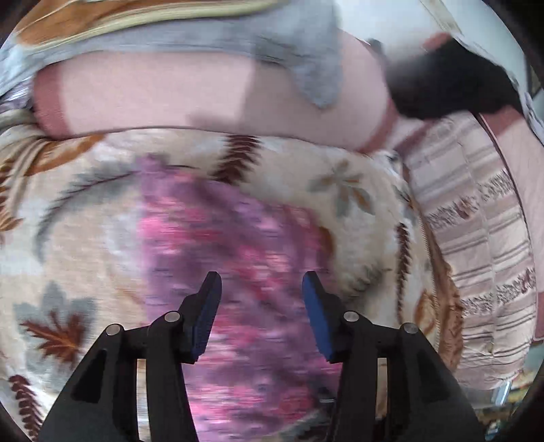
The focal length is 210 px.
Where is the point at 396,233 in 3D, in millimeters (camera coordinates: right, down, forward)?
(279, 21, 367)

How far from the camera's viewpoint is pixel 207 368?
0.168 m

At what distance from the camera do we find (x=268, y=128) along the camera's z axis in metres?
0.338

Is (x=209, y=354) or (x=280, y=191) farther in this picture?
(x=280, y=191)

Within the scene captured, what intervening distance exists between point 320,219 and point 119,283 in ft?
0.917

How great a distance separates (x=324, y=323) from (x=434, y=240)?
22.12 inches

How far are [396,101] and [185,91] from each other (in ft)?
1.494

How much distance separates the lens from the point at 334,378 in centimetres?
19.0

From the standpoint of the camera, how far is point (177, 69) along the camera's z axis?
203mm

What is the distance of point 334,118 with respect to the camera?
0.342 m

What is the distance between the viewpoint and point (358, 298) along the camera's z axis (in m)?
0.278

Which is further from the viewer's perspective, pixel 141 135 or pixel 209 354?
pixel 141 135

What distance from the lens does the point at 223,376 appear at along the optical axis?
16.9cm

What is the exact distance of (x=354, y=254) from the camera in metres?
0.302

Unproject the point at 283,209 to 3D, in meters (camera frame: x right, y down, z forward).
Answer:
(0.026, -0.017, 0.253)

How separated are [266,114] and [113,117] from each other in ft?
0.819

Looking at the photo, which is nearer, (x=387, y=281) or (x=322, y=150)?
(x=387, y=281)
